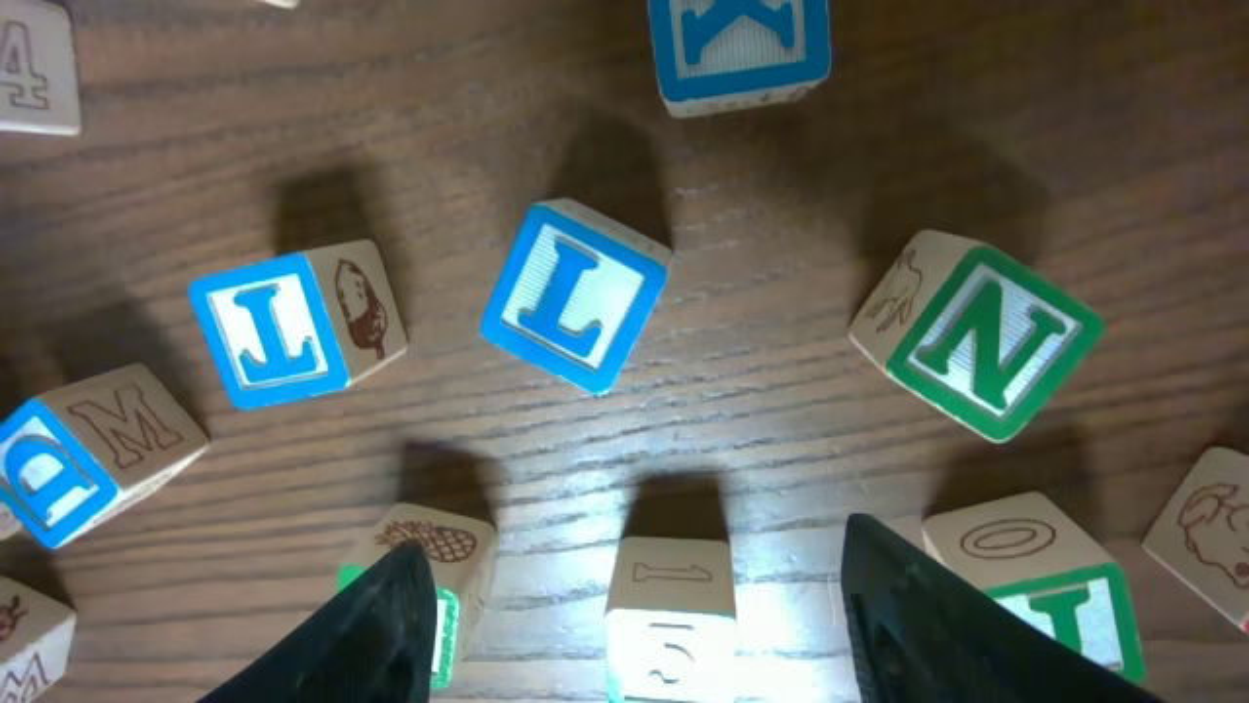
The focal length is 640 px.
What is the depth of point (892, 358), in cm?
12.2
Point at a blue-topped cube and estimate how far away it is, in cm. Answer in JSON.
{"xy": [578, 286], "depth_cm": 12.5}
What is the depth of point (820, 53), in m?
0.109
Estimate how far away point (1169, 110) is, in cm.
13.2
